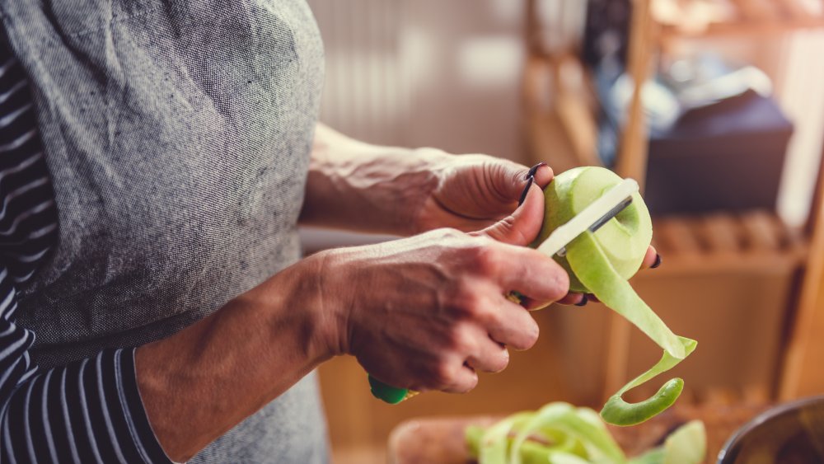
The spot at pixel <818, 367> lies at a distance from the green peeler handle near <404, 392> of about 120 cm.
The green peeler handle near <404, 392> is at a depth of 71 cm.
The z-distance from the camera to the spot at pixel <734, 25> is 132 cm.
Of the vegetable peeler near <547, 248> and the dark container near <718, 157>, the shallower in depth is the vegetable peeler.
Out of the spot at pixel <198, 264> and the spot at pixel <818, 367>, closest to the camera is the spot at pixel <198, 264>.
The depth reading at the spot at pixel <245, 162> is 77 cm.
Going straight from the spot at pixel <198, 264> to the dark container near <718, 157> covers 91 cm.
